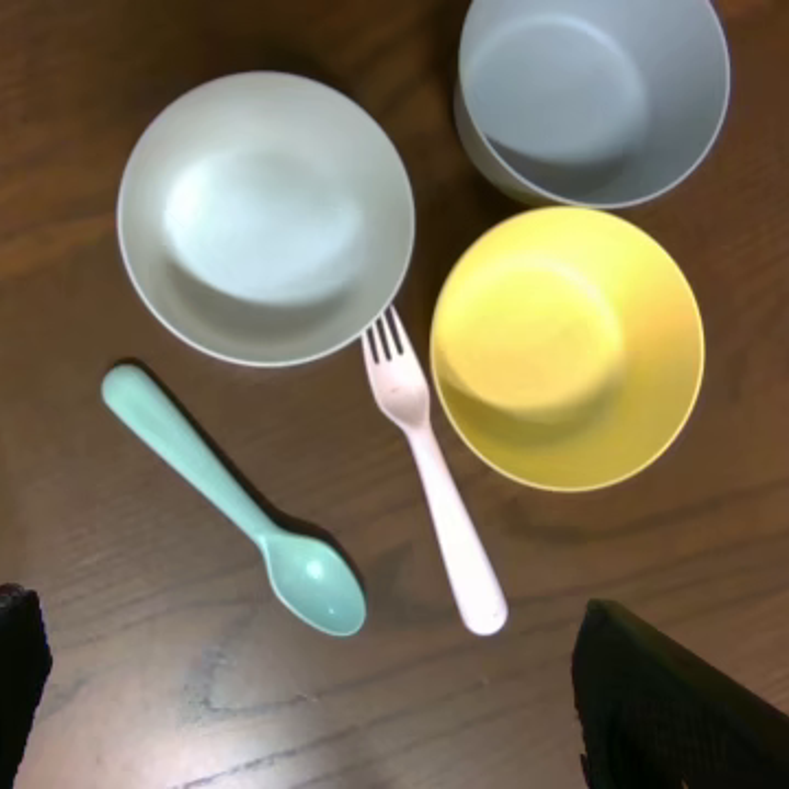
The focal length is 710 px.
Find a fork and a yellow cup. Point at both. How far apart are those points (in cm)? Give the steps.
Fork: pixel (391, 362), depth ≈ 33.1 cm
Yellow cup: pixel (566, 349), depth ≈ 33.9 cm
Offset across the image ≈ 8.5 cm
Depth offset = 33.9 - 33.1 = 0.8 cm
Total distance = sqrt(offset across the image^2 + depth offset^2) = sqrt(8.5^2 + 0.8^2) = 8.5 cm
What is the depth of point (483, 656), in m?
0.335
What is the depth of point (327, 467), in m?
0.332
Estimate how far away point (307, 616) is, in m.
0.326
